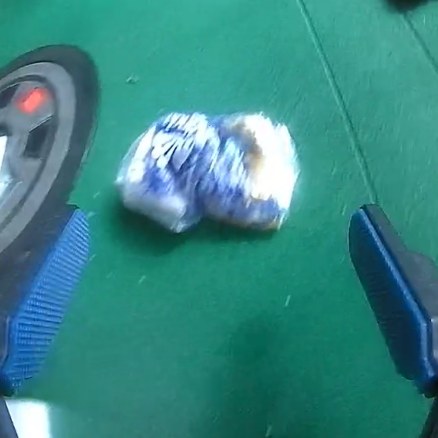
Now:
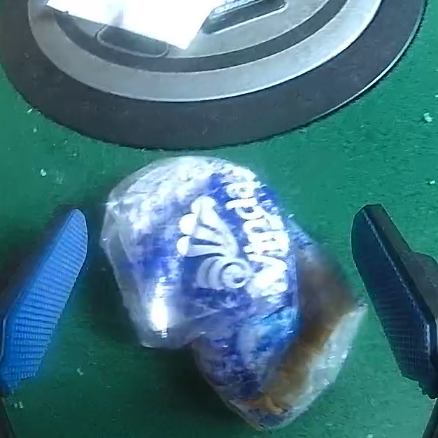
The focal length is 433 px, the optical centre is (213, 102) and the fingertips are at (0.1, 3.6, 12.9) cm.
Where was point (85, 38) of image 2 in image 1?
out of view
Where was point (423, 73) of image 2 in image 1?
[92, 179]
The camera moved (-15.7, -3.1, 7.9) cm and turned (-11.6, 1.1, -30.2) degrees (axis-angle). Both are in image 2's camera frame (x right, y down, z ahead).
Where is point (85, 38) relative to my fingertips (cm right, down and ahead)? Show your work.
Same point in image 1: out of view, so can't triangulate
Estimated depth: about 18.4 cm
Right of the camera: about -5.7 cm
Down from the camera: about -2.8 cm
From the fingertips = (right, down, depth) - fingertips = (-5.7, -2.8, 18.4) - (0.1, 3.6, 12.9) = (-5.8, -6.4, 5.5) cm
Between the fingers? no
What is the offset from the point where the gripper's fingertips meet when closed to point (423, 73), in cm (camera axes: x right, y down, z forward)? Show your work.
Same point in image 1: (92, 179)
Lens distortion: too large to triangulate
Estimated depth: about 15.6 cm
Right of the camera: about 8.3 cm
Down from the camera: about -1.1 cm
From the fingertips = (right, down, depth) - fingertips = (8.3, -1.1, 15.6) - (0.1, 3.6, 12.9) = (8.2, -4.7, 2.7) cm
Between the fingers? no
